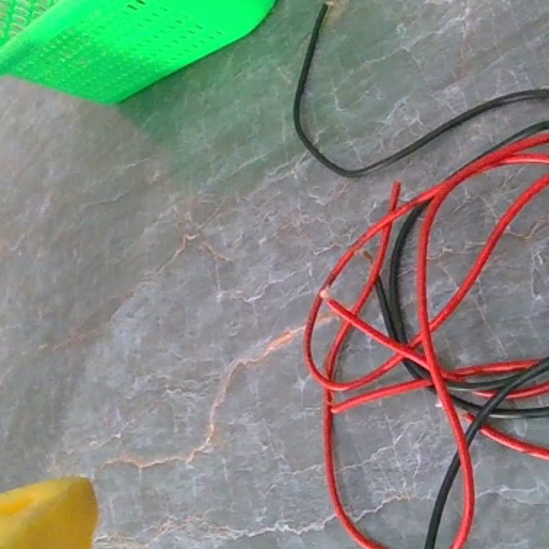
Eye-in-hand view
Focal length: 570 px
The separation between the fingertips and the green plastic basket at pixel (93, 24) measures 31.4 centimeters.
